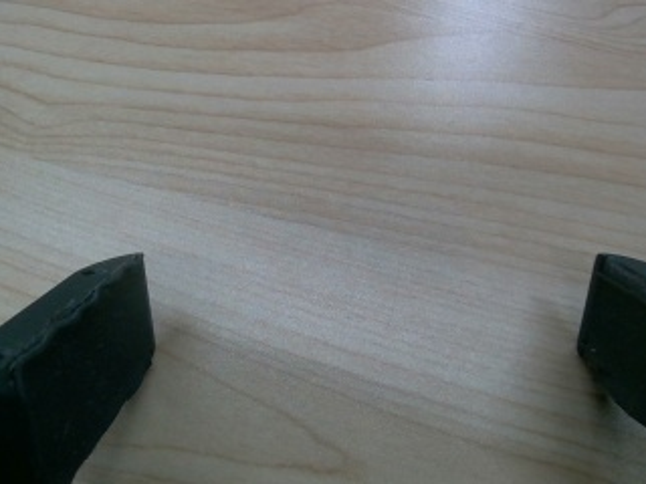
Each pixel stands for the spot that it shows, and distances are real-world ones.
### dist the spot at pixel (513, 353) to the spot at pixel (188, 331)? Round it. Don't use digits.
three inches

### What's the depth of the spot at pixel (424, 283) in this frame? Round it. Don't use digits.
four inches

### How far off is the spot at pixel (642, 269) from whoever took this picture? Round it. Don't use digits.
three inches

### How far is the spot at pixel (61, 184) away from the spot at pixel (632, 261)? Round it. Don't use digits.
five inches

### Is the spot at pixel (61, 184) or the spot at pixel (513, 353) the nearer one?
the spot at pixel (513, 353)

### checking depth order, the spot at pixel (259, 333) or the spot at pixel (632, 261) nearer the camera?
the spot at pixel (632, 261)

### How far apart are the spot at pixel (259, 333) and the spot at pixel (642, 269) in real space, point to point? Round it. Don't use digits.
three inches

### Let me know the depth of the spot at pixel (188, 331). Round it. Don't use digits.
four inches

